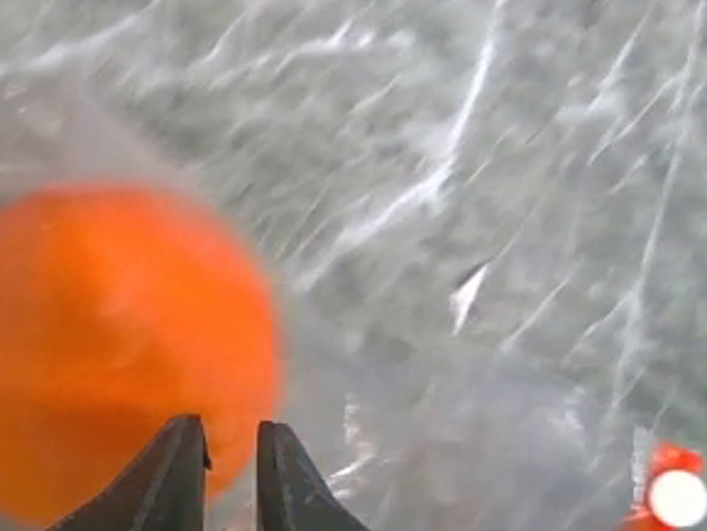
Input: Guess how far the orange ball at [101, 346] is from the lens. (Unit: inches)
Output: Approximately 7.3 in.
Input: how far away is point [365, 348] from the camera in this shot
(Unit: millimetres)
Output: Around 297 mm.
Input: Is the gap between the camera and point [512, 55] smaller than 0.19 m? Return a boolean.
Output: false
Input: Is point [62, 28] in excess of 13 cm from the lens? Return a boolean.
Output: true
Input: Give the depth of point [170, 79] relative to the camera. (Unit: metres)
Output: Around 0.250 m.
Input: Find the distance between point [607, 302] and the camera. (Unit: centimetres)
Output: Somewhere near 36.5 cm.
